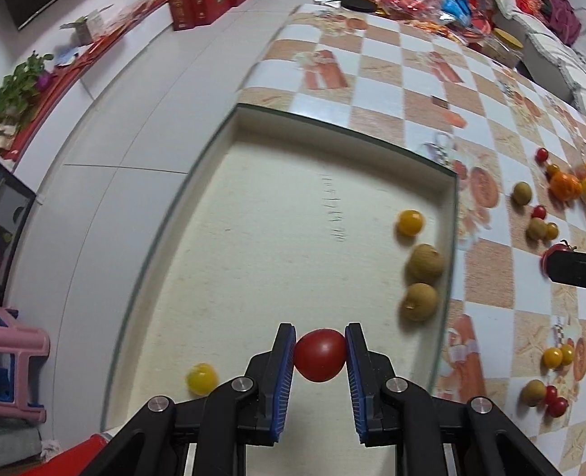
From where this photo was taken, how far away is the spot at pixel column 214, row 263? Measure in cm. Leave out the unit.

20.6

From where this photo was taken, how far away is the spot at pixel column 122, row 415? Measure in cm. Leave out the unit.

15.2

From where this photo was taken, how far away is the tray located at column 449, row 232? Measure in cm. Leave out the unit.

19.9

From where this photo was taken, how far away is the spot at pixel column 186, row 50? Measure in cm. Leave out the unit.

126.6

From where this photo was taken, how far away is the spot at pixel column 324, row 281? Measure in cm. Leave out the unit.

20.2

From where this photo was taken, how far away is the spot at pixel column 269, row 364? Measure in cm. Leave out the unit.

8.7

